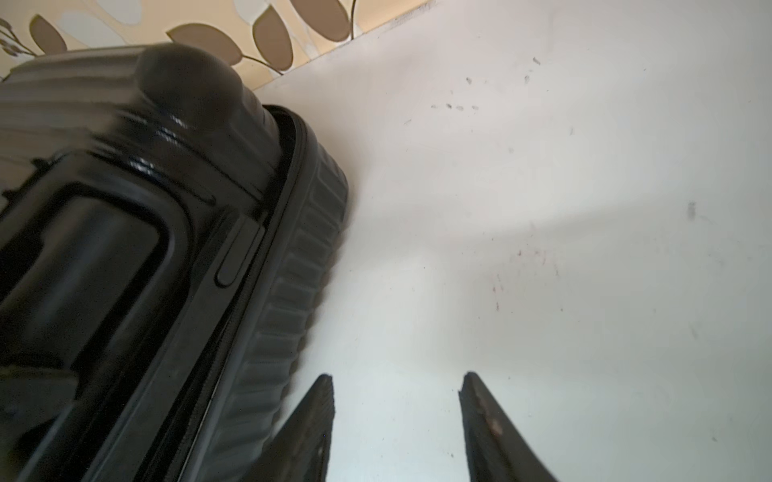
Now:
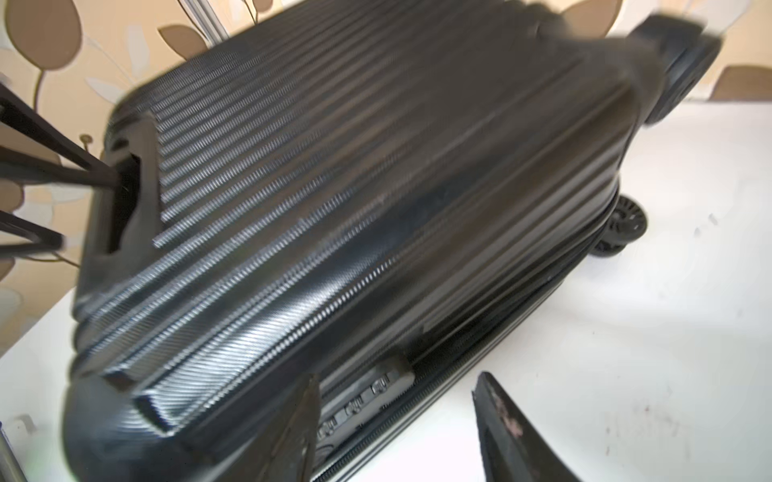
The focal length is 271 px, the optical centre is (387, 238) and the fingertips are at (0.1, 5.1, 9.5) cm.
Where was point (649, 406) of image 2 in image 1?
[520, 250]
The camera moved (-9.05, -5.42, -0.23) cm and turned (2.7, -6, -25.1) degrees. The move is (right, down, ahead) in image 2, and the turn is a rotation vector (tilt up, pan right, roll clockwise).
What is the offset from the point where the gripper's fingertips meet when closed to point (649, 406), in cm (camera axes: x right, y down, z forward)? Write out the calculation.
In image 1: (520, 250)
Lens distortion: small
Without the rotation = (520, 250) rotated by (-2.7, 6, 25.1) degrees = (536, 329)
Parallax in x = 536 - 649 = -113 px
Pixels from centre = 536 - 387 = 149 px
Depth = (focal length * move right - pixels from centre * move ahead) / parallax = (271 * (-9.05) - 149 * (-0.23)) / (-113) = (-2452.55 - (-34.27)) / (-113) = -2418.28 / (-113) = 21.4 cm
Right of the camera ~ 20.7 cm
Down from the camera ~ 12.5 cm
From the fingertips = (right, down, depth) - fingertips = (20.7, 12.5, 21.4) - (0.1, 5.1, 9.5) = (20.6, 7.4, 11.9) cm
Between the fingers? no
